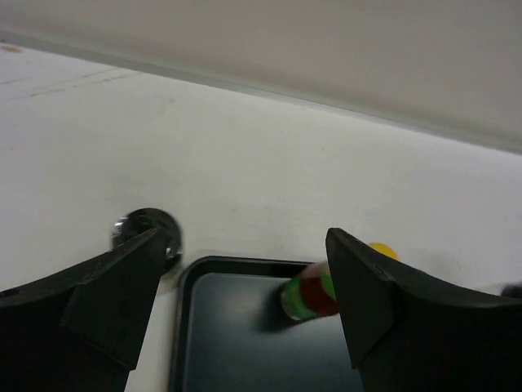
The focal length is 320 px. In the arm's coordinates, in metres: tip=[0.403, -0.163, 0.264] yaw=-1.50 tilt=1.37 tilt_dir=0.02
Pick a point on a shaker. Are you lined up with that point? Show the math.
Shaker: at (152, 219)
Spot straight below the gripper: (199, 314)
Error right in the image ≈ -0.057 m
Error up in the image ≈ 0.064 m
Image right, in the arm's axes = (cos(yaw), sin(yaw)) = (cos(-1.50), sin(-1.50)) = (0.071, -0.997)
Image up, in the arm's axes = (-sin(yaw), cos(yaw)) = (0.997, 0.071)
Move = error right × image right + error up × image up = -0.057 × (0.071, -0.997) + 0.064 × (0.997, 0.071) = (0.060, 0.061) m
Goal = tip + move = (0.403, -0.163) + (0.060, 0.061) = (0.463, -0.102) m
Distance to move = √(0.060² + 0.061²) = 0.086 m
Lined up (within 0.02 m)? 0.086 ≥ 0.02, so no
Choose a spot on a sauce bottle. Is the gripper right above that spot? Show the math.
Sauce bottle: at (314, 292)
Spot straight below the gripper: (199, 314)
Error right in the image ≈ 0.095 m
Error up in the image ≈ 0.006 m
Image right, in the arm's axes = (cos(yaw), sin(yaw)) = (cos(-1.50), sin(-1.50)) = (0.071, -0.997)
Image up, in the arm's axes = (-sin(yaw), cos(yaw)) = (0.997, 0.071)
Move = error right × image right + error up × image up = 0.095 × (0.071, -0.997) + 0.006 × (0.997, 0.071) = (0.013, -0.094) m
Goal = tip + move = (0.403, -0.163) + (0.013, -0.094) = (0.416, -0.257) m
Distance to move = √(0.013² + (-0.094)²) = 0.095 m
Lined up (within 0.02 m)? 0.095 ≥ 0.02, so no
